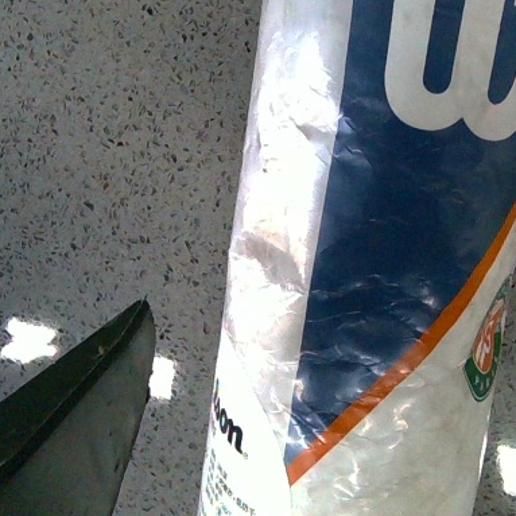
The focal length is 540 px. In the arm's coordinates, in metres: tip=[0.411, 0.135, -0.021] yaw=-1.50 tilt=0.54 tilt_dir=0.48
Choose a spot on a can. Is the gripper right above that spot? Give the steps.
Can: pixel (404, 208)
Spot straight below the gripper: (366, 318)
Offset right in the image ≈ 0.006 m
Offset up in the image ≈ 0.021 m
Image right, in the arm's axes = (cos(yaw), sin(yaw)) = (cos(-1.50), sin(-1.50)) = (0.071, -0.997)
Image up, in the arm's axes = (-sin(yaw), cos(yaw)) = (0.997, 0.071)
Move = offset right × image right + offset up × image up = 0.006 × (0.071, -0.997) + 0.021 × (0.997, 0.071) = (0.021, -0.004) m
New position = tip + move = (0.411, 0.135) + (0.021, -0.004) = (0.432, 0.131) m
Distance to move = √(0.021² + (-0.004)²) = 0.021 m
Lined up (within 0.02 m)? 0.021 ≥ 0.02, so no
